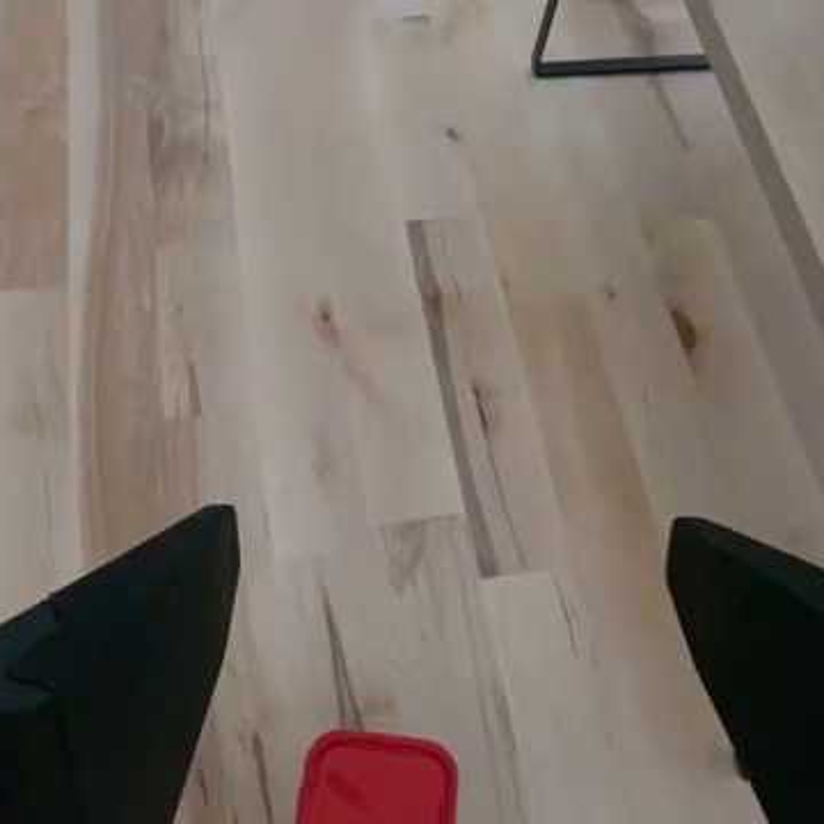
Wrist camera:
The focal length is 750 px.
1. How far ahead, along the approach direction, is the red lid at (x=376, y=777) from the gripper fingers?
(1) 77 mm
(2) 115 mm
1
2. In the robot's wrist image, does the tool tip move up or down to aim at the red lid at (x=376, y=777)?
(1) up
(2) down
2
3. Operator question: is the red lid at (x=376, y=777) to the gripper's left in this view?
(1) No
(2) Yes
2
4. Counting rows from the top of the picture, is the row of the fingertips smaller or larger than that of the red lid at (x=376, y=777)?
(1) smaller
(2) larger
1
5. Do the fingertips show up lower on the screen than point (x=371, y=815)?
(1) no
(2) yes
1
